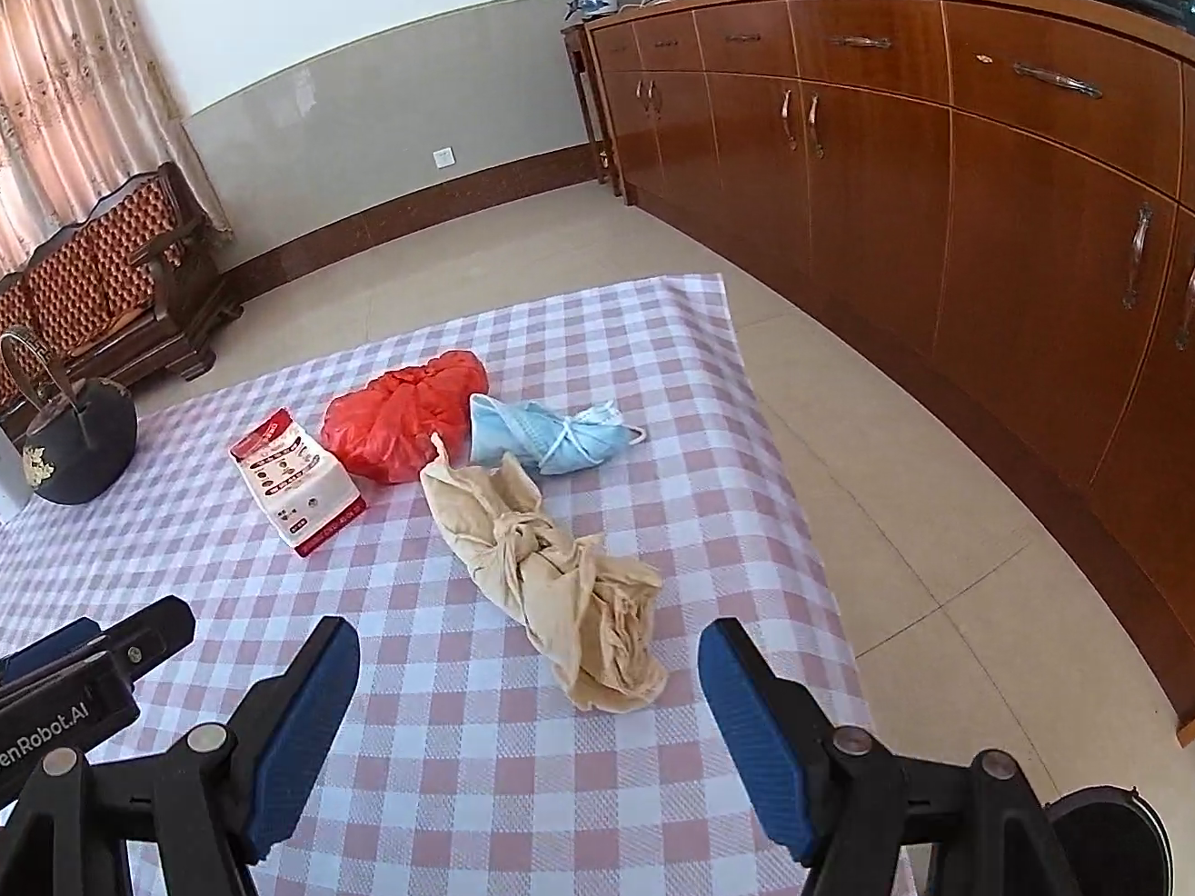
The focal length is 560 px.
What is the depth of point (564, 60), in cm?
197.8
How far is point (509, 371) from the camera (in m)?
0.38
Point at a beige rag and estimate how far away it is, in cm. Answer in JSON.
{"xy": [583, 602], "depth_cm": 17.6}
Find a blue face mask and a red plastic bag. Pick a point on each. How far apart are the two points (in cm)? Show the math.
Blue face mask: pixel (548, 443), depth ~ 26.7 cm
Red plastic bag: pixel (376, 430), depth ~ 28.2 cm
Difference in the image plane ~ 8.8 cm
Depth difference = 28.2 - 26.7 = 1.5 cm
Total distance = sqrt(difference in the image plane**2 + depth difference**2) = sqrt(8.8**2 + 1.5**2) = 8.9 cm
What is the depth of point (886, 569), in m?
0.66
